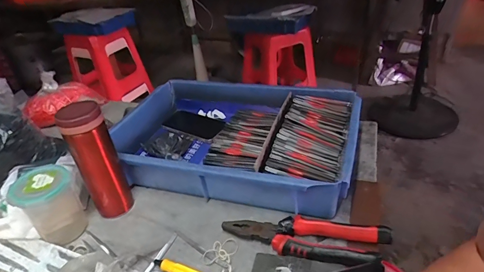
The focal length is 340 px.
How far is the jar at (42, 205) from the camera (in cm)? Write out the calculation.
Endpoints: (24, 173), (81, 234)
Actual span: about 12.5 cm
Apparent span = sqrt((81 - 24)^2 + (234 - 173)^2) = 83 px
Depth = focal length * actual span / apparent span = 340 * 12.5 / 83 = 51.2 cm
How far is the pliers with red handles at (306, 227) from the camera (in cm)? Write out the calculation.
Endpoints: (222, 223), (391, 242)
Actual span: about 23.3 cm
Apparent span = sqrt((391 - 222)^2 + (242 - 223)^2) = 170 px
Depth = focal length * actual span / apparent span = 340 * 23.3 / 170 = 46.6 cm
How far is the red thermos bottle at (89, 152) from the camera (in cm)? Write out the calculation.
Endpoints: (74, 102), (116, 217)
Actual span: about 19.2 cm
Apparent span = sqrt((116 - 74)^2 + (217 - 102)^2) = 122 px
Depth = focal length * actual span / apparent span = 340 * 19.2 / 122 = 53.5 cm
